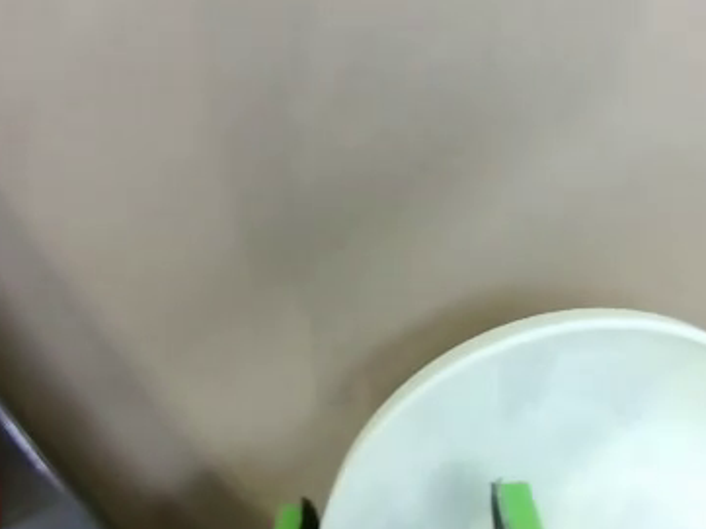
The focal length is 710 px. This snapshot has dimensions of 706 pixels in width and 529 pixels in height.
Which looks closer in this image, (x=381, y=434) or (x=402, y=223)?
(x=381, y=434)

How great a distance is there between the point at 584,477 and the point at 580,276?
49 millimetres

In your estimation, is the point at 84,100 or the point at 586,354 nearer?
the point at 586,354

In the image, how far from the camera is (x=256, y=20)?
16.1 cm

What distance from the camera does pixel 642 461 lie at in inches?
5.96

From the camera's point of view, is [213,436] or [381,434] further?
[213,436]

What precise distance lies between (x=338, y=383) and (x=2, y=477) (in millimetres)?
106

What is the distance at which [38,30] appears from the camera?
0.16 metres

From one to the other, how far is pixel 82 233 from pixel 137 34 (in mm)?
52

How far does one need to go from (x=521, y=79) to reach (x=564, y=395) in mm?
74

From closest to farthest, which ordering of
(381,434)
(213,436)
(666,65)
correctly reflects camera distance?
(381,434) < (666,65) < (213,436)

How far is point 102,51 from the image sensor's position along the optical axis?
0.538 feet

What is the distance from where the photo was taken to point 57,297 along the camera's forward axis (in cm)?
17.5

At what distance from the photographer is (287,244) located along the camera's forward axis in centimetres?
17.0

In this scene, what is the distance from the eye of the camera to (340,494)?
0.13 metres

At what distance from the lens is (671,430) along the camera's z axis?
0.484 ft

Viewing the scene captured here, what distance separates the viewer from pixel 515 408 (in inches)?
5.75

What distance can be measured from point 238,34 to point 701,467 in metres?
0.15

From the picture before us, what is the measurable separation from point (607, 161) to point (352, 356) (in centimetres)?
7.9

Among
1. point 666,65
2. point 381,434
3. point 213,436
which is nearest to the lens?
point 381,434

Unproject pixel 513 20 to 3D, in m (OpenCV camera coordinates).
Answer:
(0.038, -0.058, 0.158)

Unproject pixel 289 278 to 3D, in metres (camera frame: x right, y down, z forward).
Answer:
(-0.015, 0.003, 0.171)

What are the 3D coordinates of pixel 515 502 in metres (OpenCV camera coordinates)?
(0.029, 0.043, 0.121)
